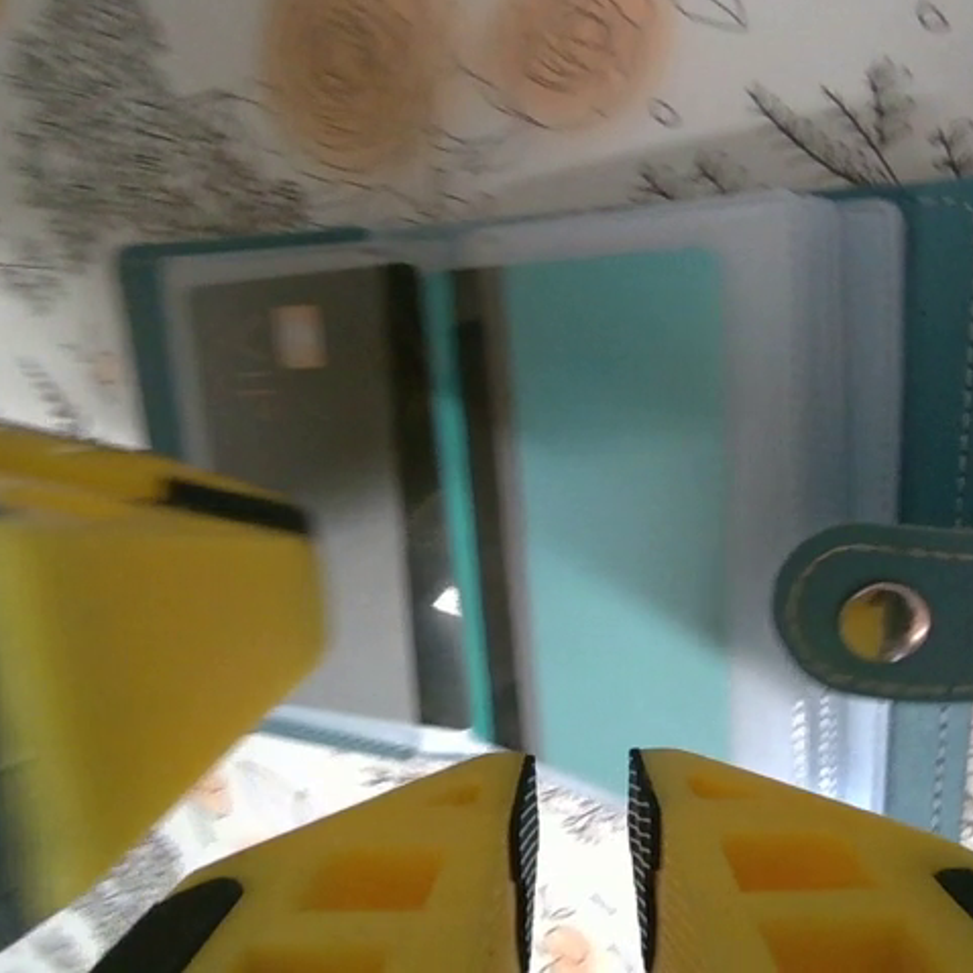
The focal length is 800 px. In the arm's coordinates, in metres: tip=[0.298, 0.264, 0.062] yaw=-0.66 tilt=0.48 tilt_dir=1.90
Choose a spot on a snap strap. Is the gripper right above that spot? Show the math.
Snap strap: at (914, 617)
Spot straight below the gripper: (667, 676)
Error right in the picture ≈ 0.034 m
Error up in the picture ≈ 0.020 m
Picture right, in the arm's axes = (cos(yaw), sin(yaw)) = (cos(-0.66), sin(-0.66)) = (0.790, -0.613)
Picture up, in the arm's axes = (-sin(yaw), cos(yaw)) = (0.613, 0.790)
Move = error right · picture right + error up · picture up = 0.034 · (0.790, -0.613) + 0.020 · (0.613, 0.790) = (0.039, -0.005) m
Target = tip + move = (0.298, 0.264) + (0.039, -0.005) = (0.337, 0.259) m
Length of the move = √(0.039² + (-0.005)²) = 0.039 m
Lined up (within 0.02 m)? 0.039 ≥ 0.02, so no
